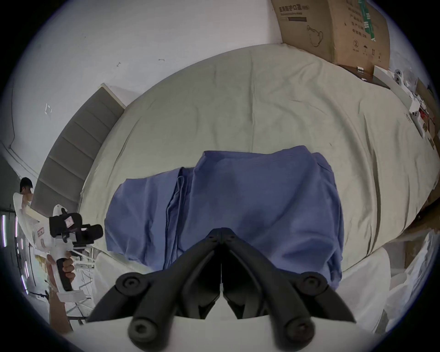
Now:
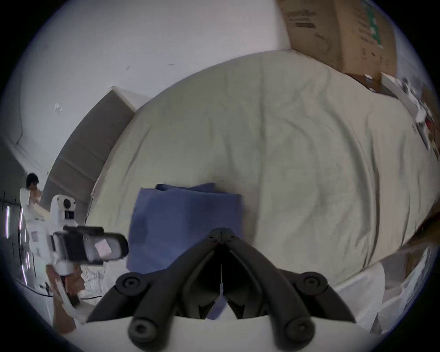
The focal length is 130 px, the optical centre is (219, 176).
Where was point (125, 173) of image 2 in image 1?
[112, 168]
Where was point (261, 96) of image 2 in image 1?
[249, 83]
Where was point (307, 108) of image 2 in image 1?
[296, 93]
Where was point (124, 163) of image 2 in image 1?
[112, 158]
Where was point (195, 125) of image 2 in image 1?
[182, 114]
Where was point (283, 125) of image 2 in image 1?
[272, 108]
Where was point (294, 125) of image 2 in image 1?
[283, 108]
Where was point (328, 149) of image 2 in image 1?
[321, 130]
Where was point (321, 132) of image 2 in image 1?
[312, 114]
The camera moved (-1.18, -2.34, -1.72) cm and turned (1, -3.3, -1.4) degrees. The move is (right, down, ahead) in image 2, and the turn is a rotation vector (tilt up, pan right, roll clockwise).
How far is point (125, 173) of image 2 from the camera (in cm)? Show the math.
In image 1: (112, 168)
Lens distortion: too large to triangulate
Estimated depth ≈ 43.1 cm
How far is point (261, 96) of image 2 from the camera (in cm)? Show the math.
In image 1: (249, 83)
Lens distortion: too large to triangulate
Estimated depth ≈ 32.7 cm
